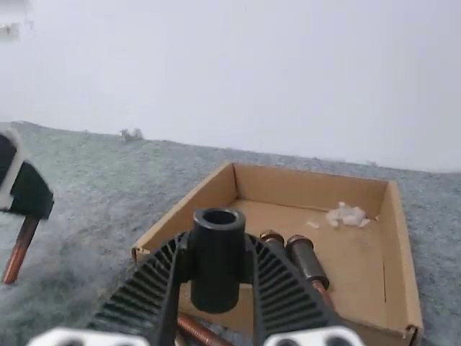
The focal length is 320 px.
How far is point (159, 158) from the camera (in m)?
0.432
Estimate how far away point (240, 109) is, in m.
0.424
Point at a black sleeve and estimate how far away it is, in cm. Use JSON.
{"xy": [215, 277], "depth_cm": 11.1}
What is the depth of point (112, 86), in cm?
48.6
